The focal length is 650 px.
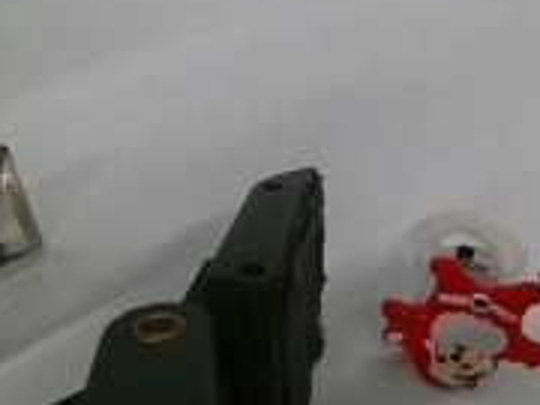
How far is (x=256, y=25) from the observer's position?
146 mm

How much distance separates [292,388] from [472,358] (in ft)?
0.14

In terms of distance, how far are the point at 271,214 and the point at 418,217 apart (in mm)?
52

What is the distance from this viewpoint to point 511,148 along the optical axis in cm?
13.9

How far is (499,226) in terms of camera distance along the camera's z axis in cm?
12.9

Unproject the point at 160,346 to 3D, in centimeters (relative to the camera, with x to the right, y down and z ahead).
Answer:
(-1.0, 1.4, 6.5)

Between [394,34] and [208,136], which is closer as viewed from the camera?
[208,136]

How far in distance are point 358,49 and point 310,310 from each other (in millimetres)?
77

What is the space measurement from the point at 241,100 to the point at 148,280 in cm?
4.2

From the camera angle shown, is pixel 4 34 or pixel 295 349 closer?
pixel 295 349

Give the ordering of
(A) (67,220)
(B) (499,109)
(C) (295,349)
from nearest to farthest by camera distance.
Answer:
(C) (295,349) < (A) (67,220) < (B) (499,109)

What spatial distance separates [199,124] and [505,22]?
84 mm

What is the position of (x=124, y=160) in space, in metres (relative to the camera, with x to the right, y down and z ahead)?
(-0.026, -0.008, 0.125)

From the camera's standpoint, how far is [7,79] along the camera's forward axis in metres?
0.13

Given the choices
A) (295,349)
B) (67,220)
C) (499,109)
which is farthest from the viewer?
(499,109)

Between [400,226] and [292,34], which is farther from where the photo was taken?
[292,34]

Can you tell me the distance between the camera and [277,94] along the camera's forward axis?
0.14m

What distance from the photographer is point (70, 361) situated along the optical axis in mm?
107

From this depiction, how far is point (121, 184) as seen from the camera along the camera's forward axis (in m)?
0.12

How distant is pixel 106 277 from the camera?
4.49 inches

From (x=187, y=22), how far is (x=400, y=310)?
0.08 meters

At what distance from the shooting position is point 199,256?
0.386ft

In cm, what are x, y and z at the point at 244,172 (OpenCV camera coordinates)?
(-0.4, -0.6, 12.7)
